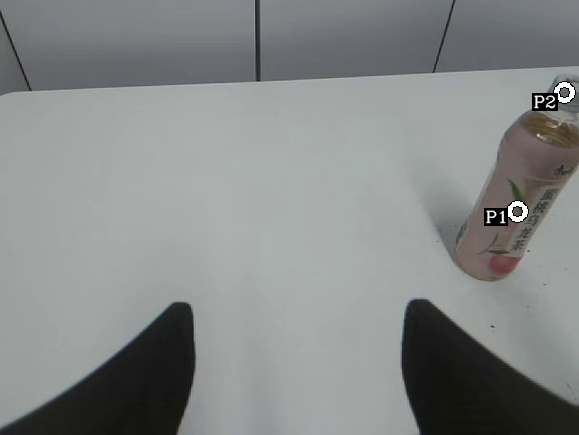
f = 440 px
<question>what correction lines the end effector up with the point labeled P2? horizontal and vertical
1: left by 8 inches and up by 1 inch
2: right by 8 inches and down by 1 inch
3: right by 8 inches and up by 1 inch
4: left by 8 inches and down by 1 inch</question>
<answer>3</answer>
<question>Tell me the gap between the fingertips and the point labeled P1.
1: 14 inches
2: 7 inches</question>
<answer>1</answer>
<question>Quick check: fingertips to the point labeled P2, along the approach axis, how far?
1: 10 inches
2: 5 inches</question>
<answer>1</answer>
